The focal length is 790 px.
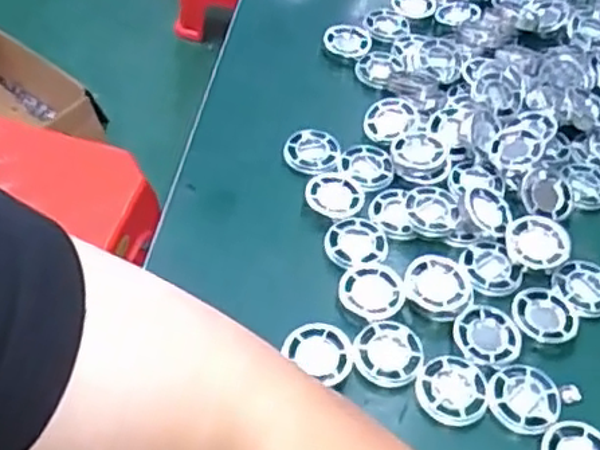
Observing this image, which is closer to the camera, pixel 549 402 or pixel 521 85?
pixel 549 402

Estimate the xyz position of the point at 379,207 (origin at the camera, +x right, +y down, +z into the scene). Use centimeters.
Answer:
(5.3, -1.2, 52.3)

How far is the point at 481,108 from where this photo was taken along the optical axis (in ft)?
1.877

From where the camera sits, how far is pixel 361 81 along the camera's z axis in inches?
24.45

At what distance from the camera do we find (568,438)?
43.3cm

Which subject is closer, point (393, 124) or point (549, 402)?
point (549, 402)

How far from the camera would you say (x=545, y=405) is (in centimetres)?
44.6

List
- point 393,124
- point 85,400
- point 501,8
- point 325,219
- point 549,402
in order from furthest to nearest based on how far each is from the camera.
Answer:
point 501,8
point 393,124
point 325,219
point 549,402
point 85,400

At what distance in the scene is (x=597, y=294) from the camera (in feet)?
1.631

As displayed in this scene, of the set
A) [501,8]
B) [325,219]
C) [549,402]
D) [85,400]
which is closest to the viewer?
[85,400]

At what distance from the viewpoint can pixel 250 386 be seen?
0.310 m

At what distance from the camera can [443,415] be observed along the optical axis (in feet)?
1.444

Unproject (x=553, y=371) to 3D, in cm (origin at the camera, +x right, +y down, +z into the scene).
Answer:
(14.8, 8.4, 46.7)

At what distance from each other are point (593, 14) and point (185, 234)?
1.349 feet

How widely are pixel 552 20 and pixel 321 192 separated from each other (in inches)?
11.76

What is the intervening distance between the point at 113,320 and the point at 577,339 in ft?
0.987

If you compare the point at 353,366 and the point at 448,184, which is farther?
the point at 448,184

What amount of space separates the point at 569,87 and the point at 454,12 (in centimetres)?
13.4

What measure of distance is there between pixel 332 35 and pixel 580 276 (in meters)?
0.272

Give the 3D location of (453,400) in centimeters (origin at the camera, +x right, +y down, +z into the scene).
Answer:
(8.4, 9.6, 44.2)

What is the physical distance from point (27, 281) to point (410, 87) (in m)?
0.377

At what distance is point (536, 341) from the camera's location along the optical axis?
475 millimetres

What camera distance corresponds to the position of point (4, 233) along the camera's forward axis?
0.888 ft
